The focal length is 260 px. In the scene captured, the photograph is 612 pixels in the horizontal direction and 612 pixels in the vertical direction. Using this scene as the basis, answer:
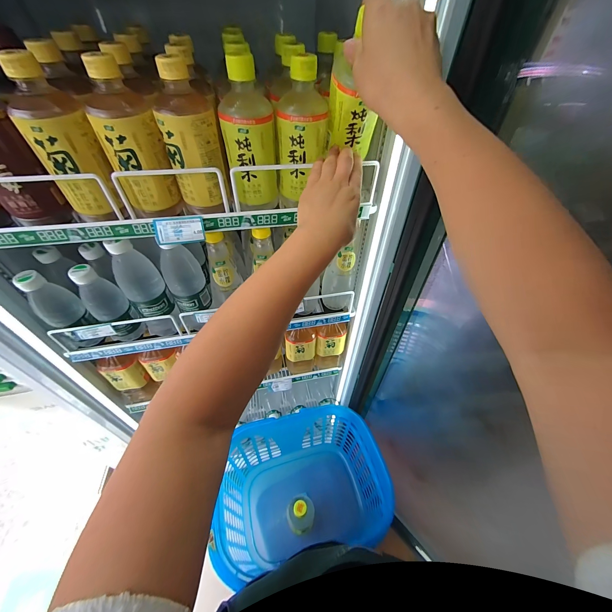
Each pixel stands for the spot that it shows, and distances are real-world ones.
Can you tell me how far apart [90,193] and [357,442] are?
0.78 m

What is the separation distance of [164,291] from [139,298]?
40mm

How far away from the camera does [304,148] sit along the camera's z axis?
343 mm

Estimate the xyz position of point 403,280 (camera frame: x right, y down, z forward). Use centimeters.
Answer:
(15.0, -3.9, 40.3)

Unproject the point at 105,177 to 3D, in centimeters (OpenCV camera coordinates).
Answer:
(-25.2, -16.1, 32.9)

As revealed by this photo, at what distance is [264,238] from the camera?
43.9cm

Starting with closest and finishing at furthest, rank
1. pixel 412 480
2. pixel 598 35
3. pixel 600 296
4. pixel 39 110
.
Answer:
1. pixel 600 296
2. pixel 598 35
3. pixel 39 110
4. pixel 412 480

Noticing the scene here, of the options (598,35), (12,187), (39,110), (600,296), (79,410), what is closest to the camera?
(600,296)

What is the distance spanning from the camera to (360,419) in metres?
0.70

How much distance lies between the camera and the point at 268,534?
733mm

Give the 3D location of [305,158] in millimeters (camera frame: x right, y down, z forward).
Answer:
(-1, -199, 353)

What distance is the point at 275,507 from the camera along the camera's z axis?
0.77 meters

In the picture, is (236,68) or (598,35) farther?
(236,68)

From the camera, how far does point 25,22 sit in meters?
0.51

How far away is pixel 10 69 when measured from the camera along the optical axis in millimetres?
250

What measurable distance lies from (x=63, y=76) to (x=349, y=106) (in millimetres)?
340

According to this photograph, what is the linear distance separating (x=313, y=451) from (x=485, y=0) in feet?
3.10

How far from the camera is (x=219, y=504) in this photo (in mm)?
560

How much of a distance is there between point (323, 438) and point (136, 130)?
0.85 meters

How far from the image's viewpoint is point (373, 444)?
64.8cm

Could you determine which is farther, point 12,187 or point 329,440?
point 329,440

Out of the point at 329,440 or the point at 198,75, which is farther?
the point at 329,440

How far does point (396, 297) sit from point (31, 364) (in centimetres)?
64.4
